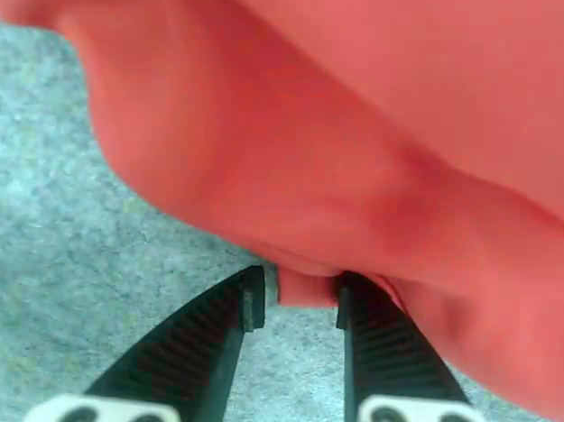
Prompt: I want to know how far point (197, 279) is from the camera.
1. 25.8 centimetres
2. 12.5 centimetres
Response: 2.

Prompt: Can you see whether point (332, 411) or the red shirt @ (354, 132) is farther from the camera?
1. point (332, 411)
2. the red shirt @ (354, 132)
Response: 1.

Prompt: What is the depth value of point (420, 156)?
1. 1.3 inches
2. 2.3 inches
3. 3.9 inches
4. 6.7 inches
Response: 3.

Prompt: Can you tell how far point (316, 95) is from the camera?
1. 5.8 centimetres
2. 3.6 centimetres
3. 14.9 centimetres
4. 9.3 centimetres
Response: 4.

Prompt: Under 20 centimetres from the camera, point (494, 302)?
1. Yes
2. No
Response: 1.

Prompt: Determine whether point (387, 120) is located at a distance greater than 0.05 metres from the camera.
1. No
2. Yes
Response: 2.

